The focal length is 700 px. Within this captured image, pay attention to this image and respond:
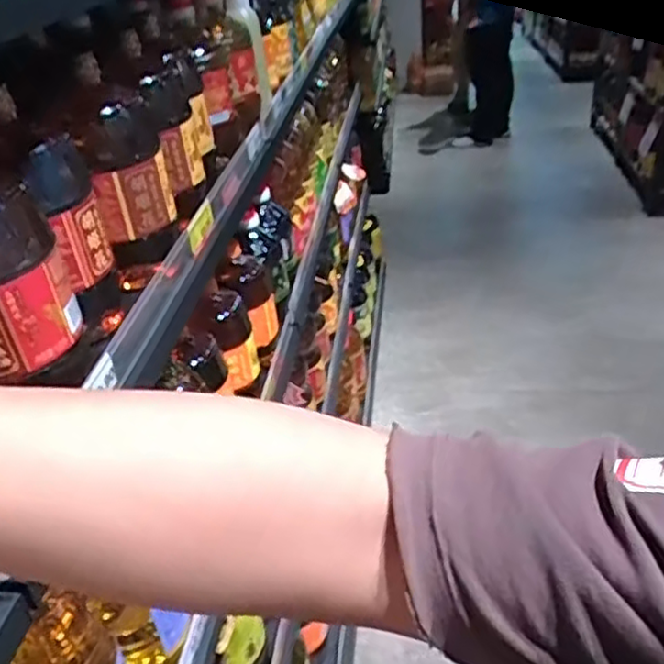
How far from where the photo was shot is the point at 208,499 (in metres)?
0.259

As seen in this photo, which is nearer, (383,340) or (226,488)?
(226,488)

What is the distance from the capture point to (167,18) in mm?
1048

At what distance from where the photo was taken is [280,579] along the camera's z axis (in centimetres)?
27.5

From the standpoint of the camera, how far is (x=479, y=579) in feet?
0.843

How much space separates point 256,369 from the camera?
1.168m

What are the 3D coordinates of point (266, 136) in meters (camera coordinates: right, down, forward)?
(-0.115, -0.344, 1.220)

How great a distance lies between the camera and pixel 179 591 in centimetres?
26.8

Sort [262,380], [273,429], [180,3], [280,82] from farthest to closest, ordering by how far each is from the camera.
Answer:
[280,82] > [262,380] > [180,3] > [273,429]

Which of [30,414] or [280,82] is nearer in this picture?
[30,414]

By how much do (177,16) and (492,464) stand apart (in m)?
0.967

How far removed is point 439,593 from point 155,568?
109 millimetres

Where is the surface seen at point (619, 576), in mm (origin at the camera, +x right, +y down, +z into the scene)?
(98, 83, 236)

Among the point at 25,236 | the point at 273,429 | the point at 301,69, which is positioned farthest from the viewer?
the point at 301,69

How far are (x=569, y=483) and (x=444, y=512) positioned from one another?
4.9cm

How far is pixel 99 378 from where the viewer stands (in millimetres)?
589

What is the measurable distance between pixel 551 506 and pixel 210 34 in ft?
3.754

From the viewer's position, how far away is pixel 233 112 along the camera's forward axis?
1085 millimetres

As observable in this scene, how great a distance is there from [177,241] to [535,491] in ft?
2.063

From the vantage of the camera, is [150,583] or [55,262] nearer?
[150,583]

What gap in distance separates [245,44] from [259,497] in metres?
1.108

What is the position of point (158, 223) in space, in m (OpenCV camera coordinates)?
(-0.190, -0.119, 0.759)

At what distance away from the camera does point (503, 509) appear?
0.260m
